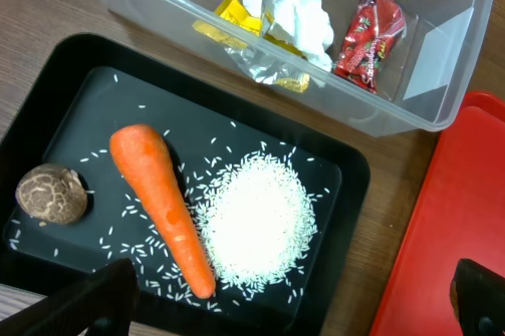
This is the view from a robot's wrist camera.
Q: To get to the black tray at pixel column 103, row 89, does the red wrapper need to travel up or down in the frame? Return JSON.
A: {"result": "down"}
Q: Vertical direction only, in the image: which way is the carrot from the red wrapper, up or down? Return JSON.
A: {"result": "down"}
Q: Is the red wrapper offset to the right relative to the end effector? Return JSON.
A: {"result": true}
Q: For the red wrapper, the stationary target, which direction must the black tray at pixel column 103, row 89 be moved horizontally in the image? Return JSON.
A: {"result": "right"}
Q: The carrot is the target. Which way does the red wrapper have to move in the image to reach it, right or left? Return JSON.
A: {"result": "left"}
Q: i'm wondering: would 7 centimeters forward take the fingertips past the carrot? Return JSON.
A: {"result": false}
